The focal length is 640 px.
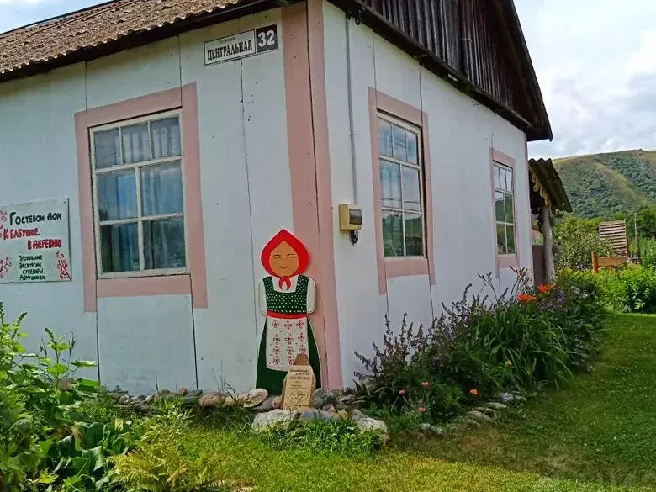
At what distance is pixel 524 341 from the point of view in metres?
6.80

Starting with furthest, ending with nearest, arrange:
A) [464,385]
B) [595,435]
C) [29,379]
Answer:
[464,385] > [595,435] > [29,379]

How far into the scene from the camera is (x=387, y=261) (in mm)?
6353

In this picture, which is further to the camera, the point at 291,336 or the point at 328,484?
the point at 291,336

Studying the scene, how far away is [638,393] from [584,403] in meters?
0.72

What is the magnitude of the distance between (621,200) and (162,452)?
80171mm

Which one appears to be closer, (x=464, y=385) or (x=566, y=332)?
(x=464, y=385)

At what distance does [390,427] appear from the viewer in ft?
16.2

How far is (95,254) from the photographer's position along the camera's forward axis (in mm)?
6645

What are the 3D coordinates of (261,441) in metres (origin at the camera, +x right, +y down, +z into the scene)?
(-0.49, 1.45, 4.73)

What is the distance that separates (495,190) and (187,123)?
17.6 ft

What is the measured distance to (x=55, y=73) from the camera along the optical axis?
694cm

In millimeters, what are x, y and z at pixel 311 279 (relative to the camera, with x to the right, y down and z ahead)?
(-137, 287, 5423)

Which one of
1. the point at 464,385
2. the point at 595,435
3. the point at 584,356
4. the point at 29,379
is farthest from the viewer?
the point at 584,356

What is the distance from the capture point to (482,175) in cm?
916

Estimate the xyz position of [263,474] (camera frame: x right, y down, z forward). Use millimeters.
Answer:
(-413, 1475, 4113)

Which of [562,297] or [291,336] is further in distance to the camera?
[562,297]

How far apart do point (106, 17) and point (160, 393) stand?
4.98 m

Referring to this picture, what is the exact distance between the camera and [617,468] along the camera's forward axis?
4220 millimetres

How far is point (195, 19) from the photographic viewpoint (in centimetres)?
554

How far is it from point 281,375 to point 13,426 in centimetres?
287

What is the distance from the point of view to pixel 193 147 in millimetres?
6025

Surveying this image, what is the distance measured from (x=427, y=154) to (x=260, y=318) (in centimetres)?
301
